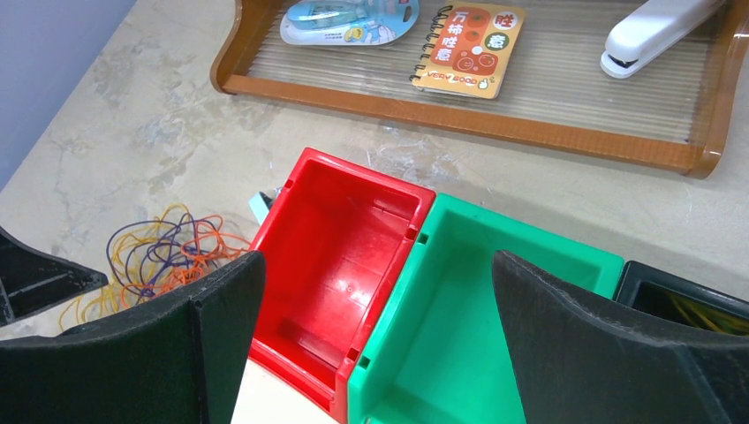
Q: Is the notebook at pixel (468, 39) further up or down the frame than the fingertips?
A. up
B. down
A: A.
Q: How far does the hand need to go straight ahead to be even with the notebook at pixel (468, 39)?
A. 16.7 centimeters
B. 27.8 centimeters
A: B.
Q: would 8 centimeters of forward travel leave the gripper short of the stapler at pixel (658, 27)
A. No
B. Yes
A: B.
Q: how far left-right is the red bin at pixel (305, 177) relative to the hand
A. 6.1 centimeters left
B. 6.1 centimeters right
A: A.
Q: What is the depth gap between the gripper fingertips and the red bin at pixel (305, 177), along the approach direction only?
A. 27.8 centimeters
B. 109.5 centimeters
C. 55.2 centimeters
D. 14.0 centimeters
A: D.
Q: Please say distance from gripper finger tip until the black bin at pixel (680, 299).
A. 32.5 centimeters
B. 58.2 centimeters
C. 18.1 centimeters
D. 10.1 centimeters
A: C.
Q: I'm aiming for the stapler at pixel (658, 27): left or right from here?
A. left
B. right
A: B.
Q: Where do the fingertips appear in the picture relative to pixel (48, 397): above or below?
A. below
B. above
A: B.
